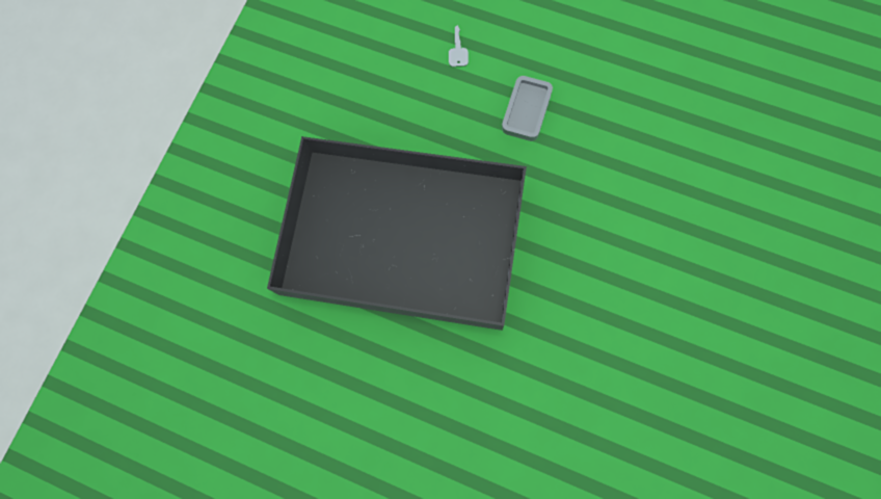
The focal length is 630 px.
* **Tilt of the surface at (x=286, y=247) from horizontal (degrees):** 89
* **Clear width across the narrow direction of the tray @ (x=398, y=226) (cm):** 18
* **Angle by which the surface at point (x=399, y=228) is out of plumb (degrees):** 90
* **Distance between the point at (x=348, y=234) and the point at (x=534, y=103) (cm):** 29
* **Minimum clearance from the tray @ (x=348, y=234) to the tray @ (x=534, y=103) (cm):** 5
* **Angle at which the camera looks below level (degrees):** 76
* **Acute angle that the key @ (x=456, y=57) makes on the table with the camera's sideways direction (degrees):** 88
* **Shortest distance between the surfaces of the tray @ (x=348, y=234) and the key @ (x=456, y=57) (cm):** 14
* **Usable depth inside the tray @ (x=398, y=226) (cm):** 4
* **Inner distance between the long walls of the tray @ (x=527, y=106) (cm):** 4
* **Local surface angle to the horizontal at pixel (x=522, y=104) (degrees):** 0
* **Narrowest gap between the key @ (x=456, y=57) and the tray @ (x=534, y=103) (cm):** 7
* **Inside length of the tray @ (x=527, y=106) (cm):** 7
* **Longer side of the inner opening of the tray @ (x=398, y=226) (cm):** 27
